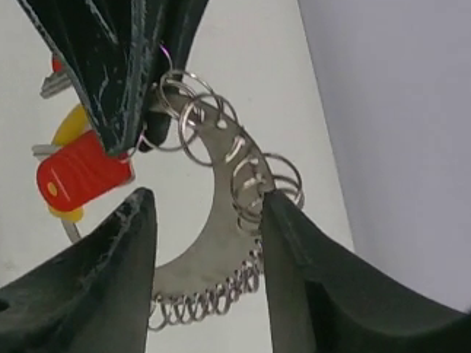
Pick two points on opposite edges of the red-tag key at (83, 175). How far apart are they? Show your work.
Real size ≈ 2.1 cm
Edges: (65, 148), (97, 196)
Size in pixels = √((97 - 65)² + (196 - 148)²) = 58 px
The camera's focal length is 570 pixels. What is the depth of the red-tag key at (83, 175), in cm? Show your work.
Depth = focal length · real size / size in pixels = 570 · 2.1 / 58 = 20.6 cm
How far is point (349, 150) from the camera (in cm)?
81.9
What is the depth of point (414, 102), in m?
0.769
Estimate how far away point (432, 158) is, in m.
0.741
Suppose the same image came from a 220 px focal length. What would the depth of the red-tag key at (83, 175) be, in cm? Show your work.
Depth = focal length · real size / size in pixels = 220 · 2.1 / 58 = 8.0 cm
